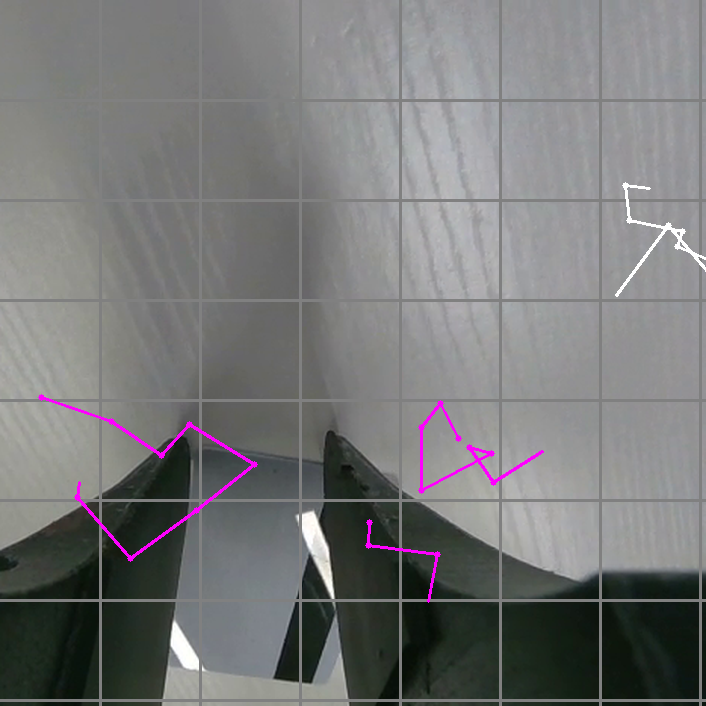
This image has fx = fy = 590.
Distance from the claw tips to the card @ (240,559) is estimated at 39 millimeters.
